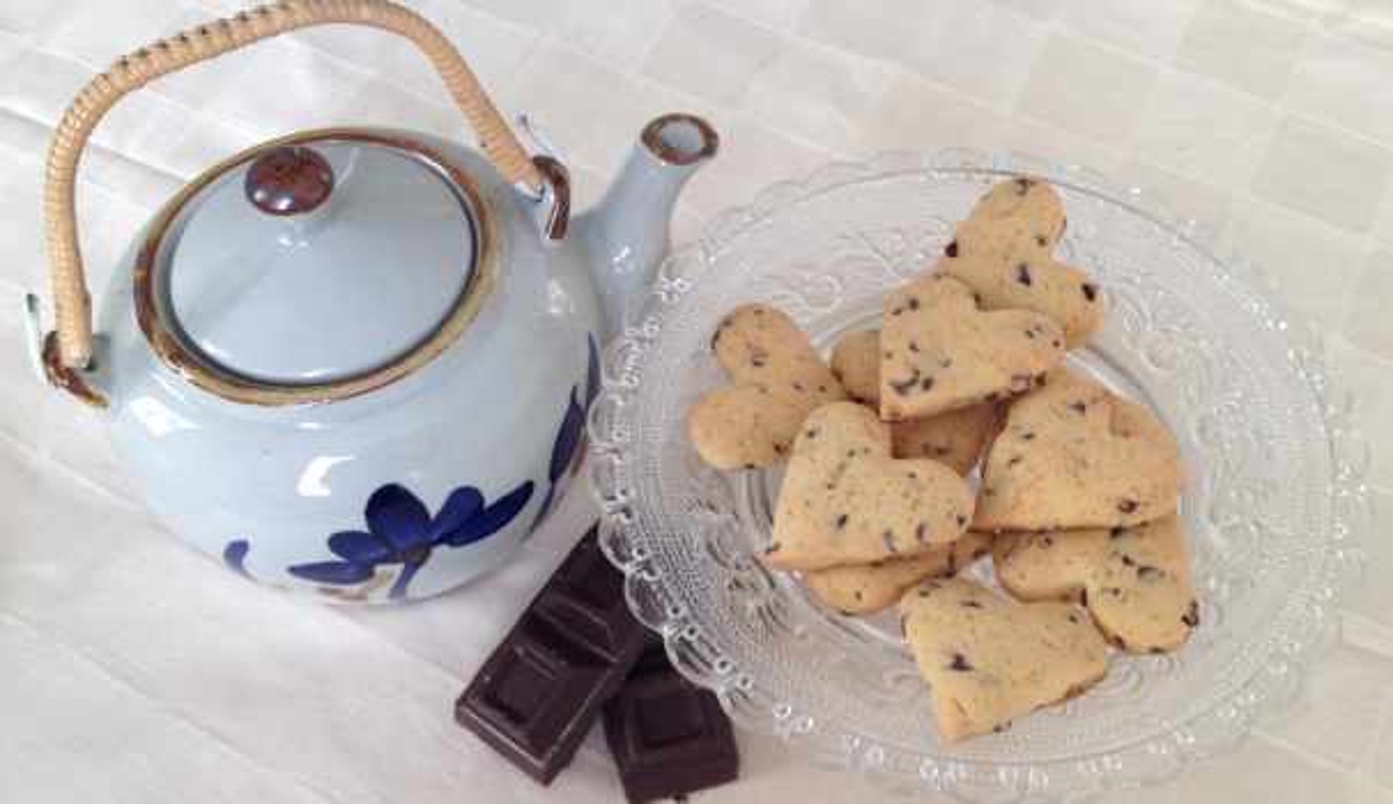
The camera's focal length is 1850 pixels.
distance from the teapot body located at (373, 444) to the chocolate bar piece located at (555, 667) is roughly 4 in
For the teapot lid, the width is 4 in.
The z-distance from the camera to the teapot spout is 22 in.
